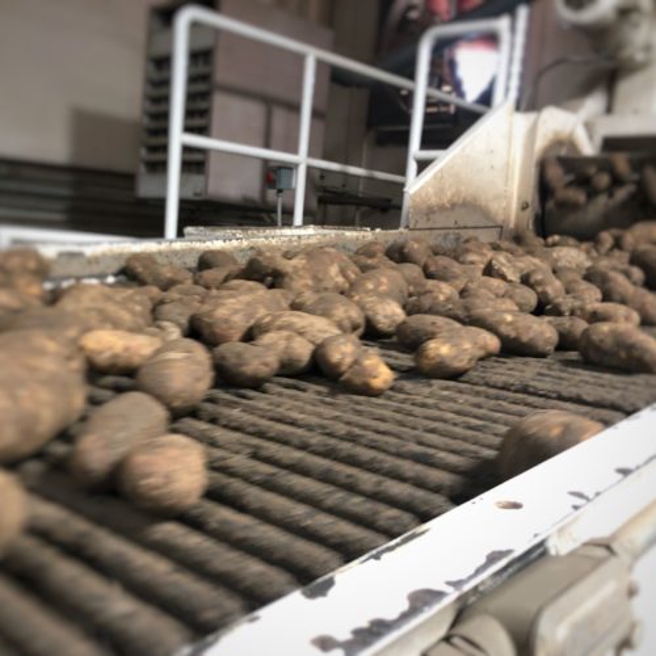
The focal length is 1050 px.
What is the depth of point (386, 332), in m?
3.030
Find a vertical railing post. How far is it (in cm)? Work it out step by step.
Pixel: (177, 118)
Endpoints: (169, 236), (183, 8)
Apparent size = √((183 - 169)² + (236 - 8)²) = 228 px
Real size ≈ 90.0 cm
Depth = focal length · real size / apparent size = 1050 · 90.0 / 228 = 414.5 cm
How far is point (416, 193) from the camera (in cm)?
439.7
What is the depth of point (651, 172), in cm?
466.7
